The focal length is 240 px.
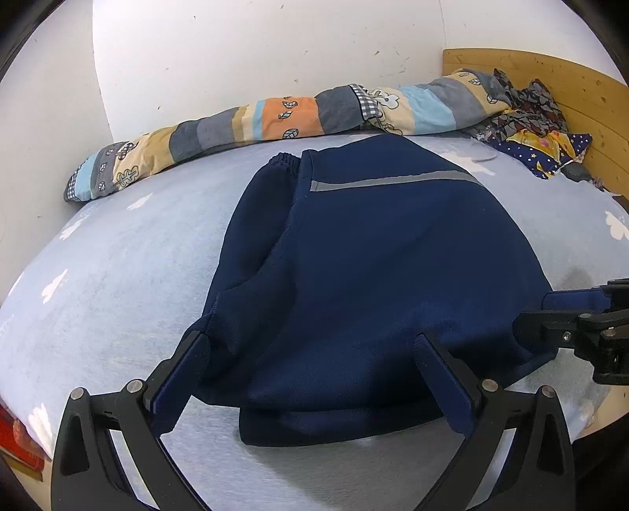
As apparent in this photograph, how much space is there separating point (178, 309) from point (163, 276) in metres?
0.07

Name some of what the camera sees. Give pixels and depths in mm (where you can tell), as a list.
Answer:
- large navy garment [366,271]: 152 mm
- rolled patchwork quilt [275,122]: 611 mm
- wooden headboard [570,90]

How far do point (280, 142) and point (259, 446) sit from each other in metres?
0.71

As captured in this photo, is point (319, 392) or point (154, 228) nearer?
point (319, 392)

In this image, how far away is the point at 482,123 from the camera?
1.740 ft

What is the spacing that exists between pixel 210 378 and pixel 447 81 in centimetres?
96.0

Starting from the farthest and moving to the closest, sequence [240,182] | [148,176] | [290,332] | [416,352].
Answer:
[148,176], [240,182], [290,332], [416,352]

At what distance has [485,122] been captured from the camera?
20.38 inches

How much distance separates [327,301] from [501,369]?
0.379ft

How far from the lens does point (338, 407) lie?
105 mm

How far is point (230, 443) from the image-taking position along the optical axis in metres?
0.11

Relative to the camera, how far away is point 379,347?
0.366ft

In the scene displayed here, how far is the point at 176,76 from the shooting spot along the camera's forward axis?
80.2 centimetres

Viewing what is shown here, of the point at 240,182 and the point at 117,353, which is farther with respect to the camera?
the point at 240,182

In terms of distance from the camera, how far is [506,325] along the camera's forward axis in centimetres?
10.2

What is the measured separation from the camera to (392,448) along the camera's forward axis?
0.327ft

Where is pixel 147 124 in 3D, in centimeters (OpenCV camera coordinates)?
(-90.7, -75.5, 93.5)

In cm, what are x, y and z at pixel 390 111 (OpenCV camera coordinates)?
(22.2, -43.6, 57.4)
